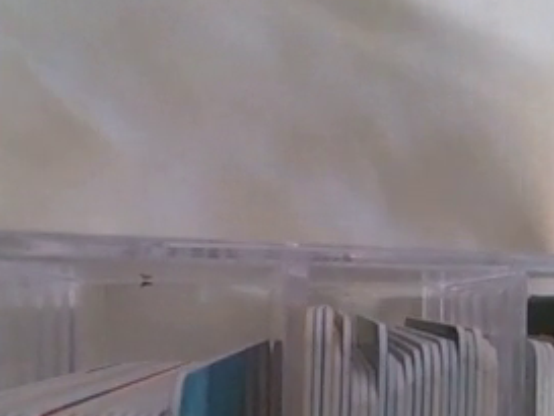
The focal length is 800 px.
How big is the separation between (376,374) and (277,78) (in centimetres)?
9.0

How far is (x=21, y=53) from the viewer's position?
0.131 meters

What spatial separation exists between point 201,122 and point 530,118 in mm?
68

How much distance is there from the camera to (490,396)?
68 millimetres

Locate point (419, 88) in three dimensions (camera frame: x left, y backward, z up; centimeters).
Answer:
(-2.7, -15.7, 2.2)

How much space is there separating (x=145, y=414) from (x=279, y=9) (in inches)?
4.31

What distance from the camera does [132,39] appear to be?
138 millimetres

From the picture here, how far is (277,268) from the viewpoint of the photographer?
0.472ft

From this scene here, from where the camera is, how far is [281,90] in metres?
0.147

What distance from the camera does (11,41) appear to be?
131 millimetres

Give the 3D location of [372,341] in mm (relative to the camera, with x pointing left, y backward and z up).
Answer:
(-8, -66, -11)

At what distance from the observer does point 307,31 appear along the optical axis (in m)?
0.150

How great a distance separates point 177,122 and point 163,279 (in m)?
0.027

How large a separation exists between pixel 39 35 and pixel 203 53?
1.09 inches

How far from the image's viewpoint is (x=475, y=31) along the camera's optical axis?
6.41 inches

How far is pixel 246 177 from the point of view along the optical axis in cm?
14.3

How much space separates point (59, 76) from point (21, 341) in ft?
0.144

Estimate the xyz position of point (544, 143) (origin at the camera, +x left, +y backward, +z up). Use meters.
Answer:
(-0.054, -0.167, 0.013)
